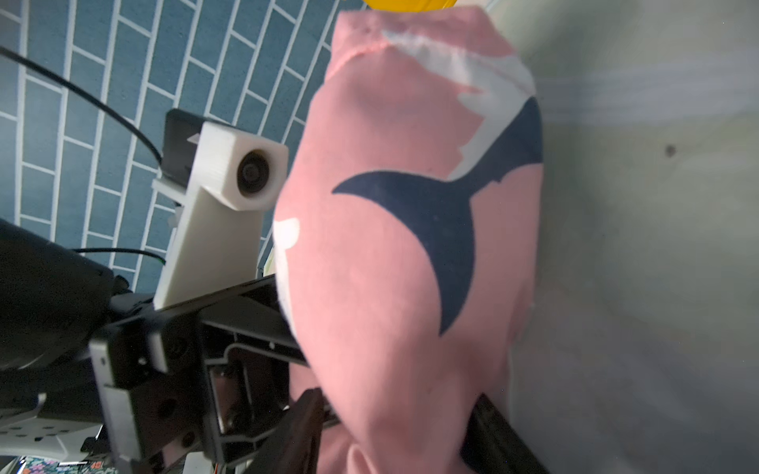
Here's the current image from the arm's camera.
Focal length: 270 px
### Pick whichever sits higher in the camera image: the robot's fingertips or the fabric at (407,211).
the fabric at (407,211)

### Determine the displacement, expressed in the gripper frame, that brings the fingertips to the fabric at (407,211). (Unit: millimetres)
5 to the right, 67 up, 6 back

